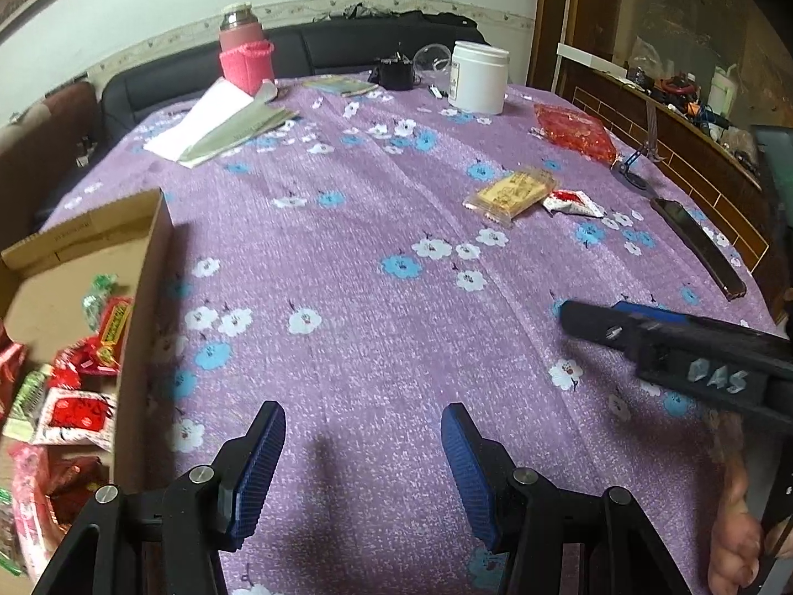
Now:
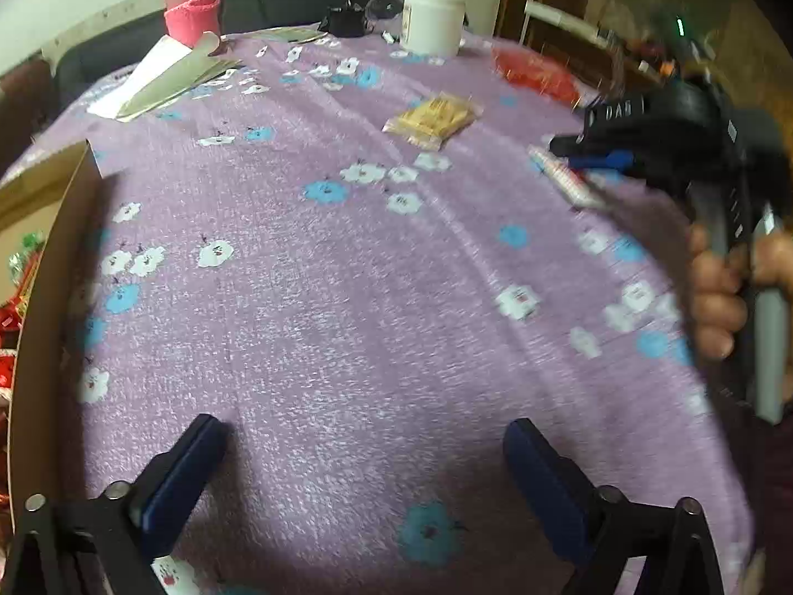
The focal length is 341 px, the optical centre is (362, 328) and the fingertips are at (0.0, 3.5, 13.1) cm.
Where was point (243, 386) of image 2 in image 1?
[340, 446]
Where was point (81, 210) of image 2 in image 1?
[158, 259]
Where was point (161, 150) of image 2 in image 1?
[233, 205]
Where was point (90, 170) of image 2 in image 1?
[164, 219]
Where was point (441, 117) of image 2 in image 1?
[517, 192]
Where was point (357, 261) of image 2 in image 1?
[434, 337]
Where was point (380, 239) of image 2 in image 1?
[453, 316]
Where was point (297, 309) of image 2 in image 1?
[385, 380]
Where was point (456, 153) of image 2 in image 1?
[515, 228]
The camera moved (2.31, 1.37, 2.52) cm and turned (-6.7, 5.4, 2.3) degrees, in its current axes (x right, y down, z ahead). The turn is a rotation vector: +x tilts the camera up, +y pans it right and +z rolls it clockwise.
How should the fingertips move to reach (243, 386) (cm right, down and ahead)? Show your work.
In image 1: (340, 446)
Lens distortion: small
With the camera's turn undone = (340, 446) rotated by (6.7, -5.4, -2.3) degrees = (313, 405)
Parallax in x = 313 − 243 = 70 px
Pixels from centre = 313 − 362 = -49 px
Depth = (focal length × move right − pixels from centre × move ahead) ÷ parallax = (341 × 2.31 − (-49) × 2.52) ÷ 70 = (787.71 − (-123.48)) ÷ 70 = 911.19 ÷ 70 = 13.0 cm
Right of the camera ≈ -4.8 cm
Down from the camera ≈ 2.3 cm
From the fingertips = (right, down, depth) − fingertips = (-4.8, 2.3, 13.0) − (0.0, 3.5, 13.1) = (-4.8, -1.2, -0.1) cm
Between the fingers? maybe
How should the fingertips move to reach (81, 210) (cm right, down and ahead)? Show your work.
In image 1: (158, 259)
Lens distortion: too large to triangulate
Depth ≈ 15.4 cm
Right of the camera ≈ -18.2 cm
Down from the camera ≈ -7.6 cm
From the fingertips = (right, down, depth) − fingertips = (-18.2, -7.6, 15.4) − (0.0, 3.5, 13.1) = (-18.2, -11.1, 2.3) cm
Between the fingers? no
